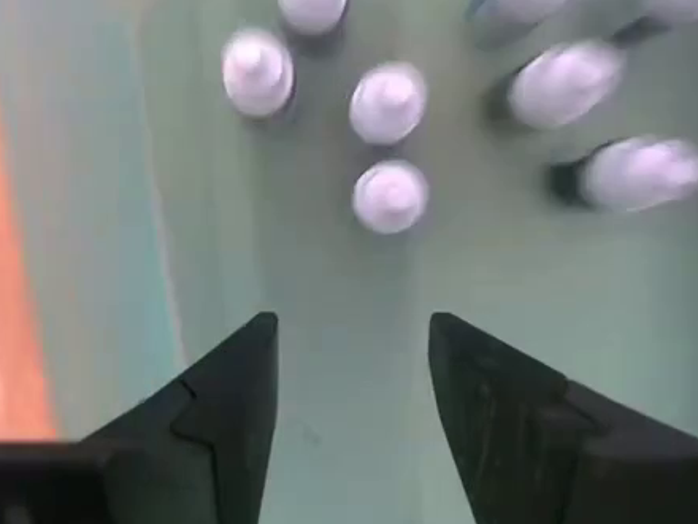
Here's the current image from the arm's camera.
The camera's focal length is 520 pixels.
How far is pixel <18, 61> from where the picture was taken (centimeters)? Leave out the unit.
15.4
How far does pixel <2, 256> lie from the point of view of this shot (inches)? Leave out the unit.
6.4
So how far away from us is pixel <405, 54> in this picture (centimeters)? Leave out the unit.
16.2
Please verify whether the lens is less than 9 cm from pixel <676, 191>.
no
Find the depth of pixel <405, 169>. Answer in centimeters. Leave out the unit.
12.6
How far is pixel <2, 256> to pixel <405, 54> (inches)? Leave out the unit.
5.8
